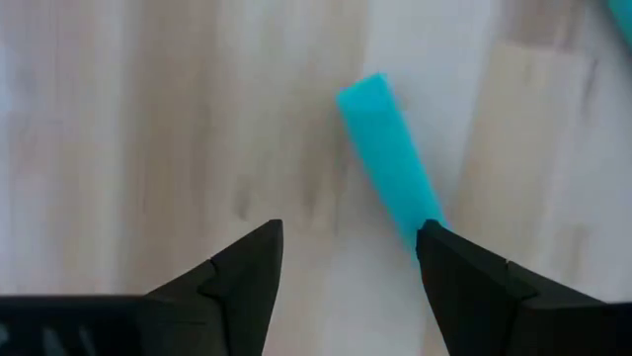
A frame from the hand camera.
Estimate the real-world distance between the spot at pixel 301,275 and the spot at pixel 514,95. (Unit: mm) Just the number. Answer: 115
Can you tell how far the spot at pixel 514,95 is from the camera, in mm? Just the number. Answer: 127
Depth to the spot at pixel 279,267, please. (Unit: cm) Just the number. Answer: 9.8
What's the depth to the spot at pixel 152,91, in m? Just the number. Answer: 0.129
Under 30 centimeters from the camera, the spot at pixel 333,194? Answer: yes
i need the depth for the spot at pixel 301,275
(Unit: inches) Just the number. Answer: 5.5
